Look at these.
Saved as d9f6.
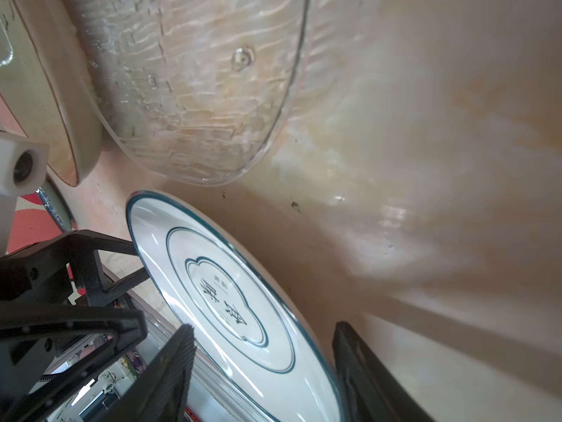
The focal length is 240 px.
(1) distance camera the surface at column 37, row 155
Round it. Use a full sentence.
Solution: From the viewpoint of this photo, the surface at column 37, row 155 is 14 cm away.
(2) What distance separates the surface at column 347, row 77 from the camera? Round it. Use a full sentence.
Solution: Seen from the camera, the surface at column 347, row 77 lies at a depth of 7 cm.
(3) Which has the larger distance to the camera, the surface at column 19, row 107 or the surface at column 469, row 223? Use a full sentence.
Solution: Between the surface at column 19, row 107 and the surface at column 469, row 223, the greater distance from the camera belongs to the surface at column 19, row 107.
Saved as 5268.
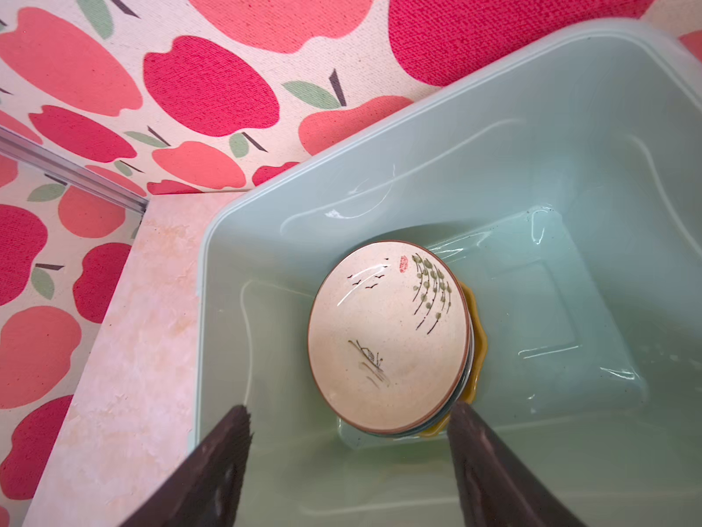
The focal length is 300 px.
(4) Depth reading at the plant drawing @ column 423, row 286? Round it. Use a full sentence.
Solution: In camera coordinates, the plant drawing @ column 423, row 286 has a depth of 31 cm.
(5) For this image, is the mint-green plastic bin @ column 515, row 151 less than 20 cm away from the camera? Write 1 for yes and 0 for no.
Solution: 0
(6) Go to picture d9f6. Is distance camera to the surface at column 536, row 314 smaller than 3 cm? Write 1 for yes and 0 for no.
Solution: 0
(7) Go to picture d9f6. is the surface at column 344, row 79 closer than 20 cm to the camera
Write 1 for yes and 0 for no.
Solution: 1
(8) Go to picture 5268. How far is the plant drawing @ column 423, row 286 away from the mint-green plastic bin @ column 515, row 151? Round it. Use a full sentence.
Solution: The vector from the plant drawing @ column 423, row 286 to the mint-green plastic bin @ column 515, row 151 has a length of 14 cm.
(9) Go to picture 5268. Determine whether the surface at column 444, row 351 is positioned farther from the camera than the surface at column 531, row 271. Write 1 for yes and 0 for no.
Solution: 0
